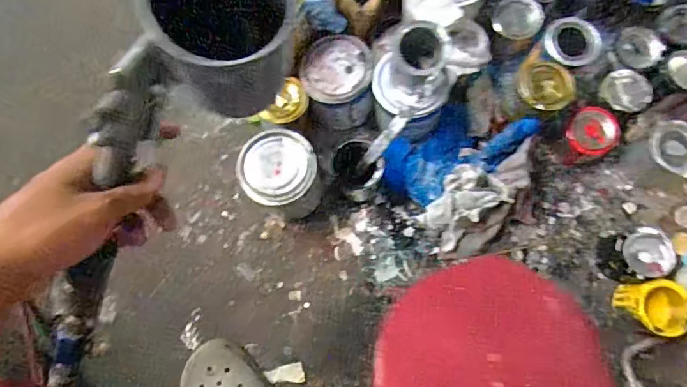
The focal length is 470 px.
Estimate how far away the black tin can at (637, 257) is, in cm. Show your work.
Opposite edges: (595, 264), (676, 251)
Actual size ≈ 11.9 cm
Size in pixels = √((676 − 595)² + (264 − 251)²) = 82 px
Depth = focal length × actual size / size in pixels = 470 × 11.9 / 82 = 68.2 cm
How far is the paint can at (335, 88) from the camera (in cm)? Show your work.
Opposite edges: (336, 34), (336, 130)
Actual size ≈ 14.5 cm
Size in pixels = 130 − 34 = 96 px
Depth = focal length × actual size / size in pixels = 470 × 14.5 / 96 = 71.0 cm
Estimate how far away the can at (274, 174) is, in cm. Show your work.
Opposite edges: (285, 128), (285, 218)
Actual size ≈ 13.5 cm
Size in pixels = 218 − 128 = 90 px
Depth = focal length × actual size / size in pixels = 470 × 13.5 / 90 = 70.5 cm
